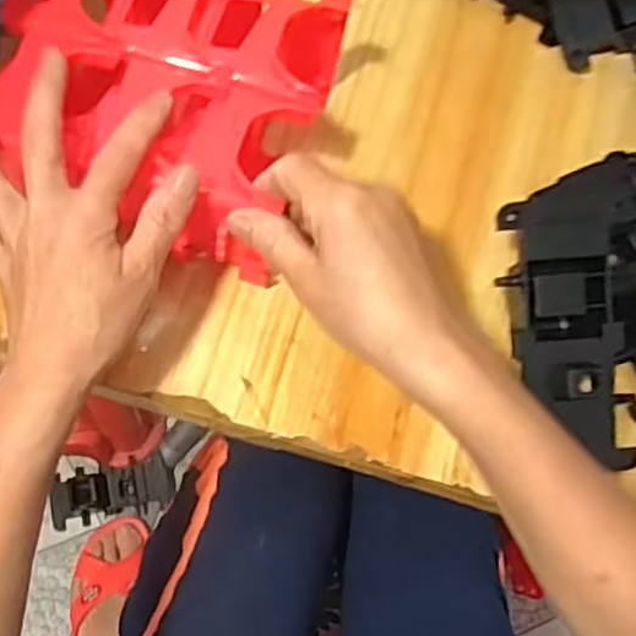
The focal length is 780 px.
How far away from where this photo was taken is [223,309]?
0.45 meters

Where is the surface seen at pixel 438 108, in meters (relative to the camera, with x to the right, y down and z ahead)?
(0.073, -0.131, 0.534)

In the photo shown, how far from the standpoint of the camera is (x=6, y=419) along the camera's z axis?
33.4cm

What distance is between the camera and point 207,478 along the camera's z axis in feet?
1.79

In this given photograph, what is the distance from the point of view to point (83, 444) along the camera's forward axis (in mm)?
847

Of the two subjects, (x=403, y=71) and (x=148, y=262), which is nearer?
(x=148, y=262)

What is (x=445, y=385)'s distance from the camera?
343 millimetres

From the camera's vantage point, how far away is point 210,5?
0.44 metres

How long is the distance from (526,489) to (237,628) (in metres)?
0.23

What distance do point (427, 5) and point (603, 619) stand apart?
0.41 m

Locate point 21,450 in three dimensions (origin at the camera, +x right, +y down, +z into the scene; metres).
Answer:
(-0.133, 0.059, 0.327)

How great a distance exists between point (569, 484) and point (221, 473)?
0.27 m

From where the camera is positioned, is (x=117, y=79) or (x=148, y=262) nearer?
(x=148, y=262)

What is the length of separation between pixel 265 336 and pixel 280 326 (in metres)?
0.01

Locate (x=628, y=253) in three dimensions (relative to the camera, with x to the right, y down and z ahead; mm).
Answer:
(177, -34, 489)

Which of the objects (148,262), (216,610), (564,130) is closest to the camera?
(148,262)

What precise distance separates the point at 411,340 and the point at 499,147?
22.9 cm

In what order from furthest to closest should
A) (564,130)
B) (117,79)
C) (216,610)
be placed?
(564,130) > (216,610) > (117,79)

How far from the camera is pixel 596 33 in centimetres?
54.9

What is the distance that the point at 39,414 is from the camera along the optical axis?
1.097ft

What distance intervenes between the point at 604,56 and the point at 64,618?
30.07 inches

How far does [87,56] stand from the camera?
420 millimetres
